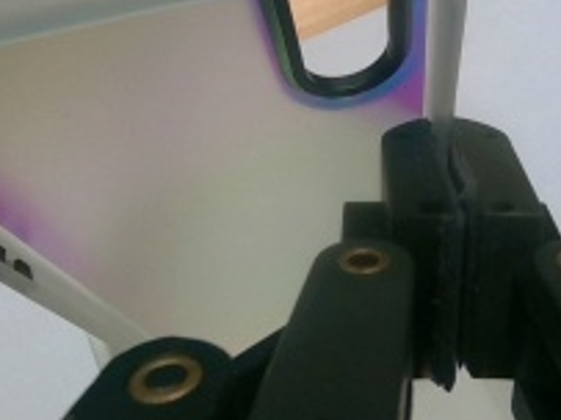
**Question:** Tell me how far into the scene the point at <355, 23> sits, measured from the camera.
**Answer:** Looks like 28.9 cm.

**Question:** The point at <175, 308> vs the point at <371, 222>: how much deeper into the scene is the first?
**Answer:** Roughly 8.9 cm.

**Question:** Is the point at <545, 274> less than 3.4 cm out from the lens? (Y/N)
**Answer:** N

**Question:** Compute the norm of the vector from the point at <175, 308> to the point at <515, 34>.
**Answer:** It's about 20.0 cm.

**Question:** Estimate the camera's range to the point at <87, 158>.
**Answer:** I'd estimate 13.7 cm.

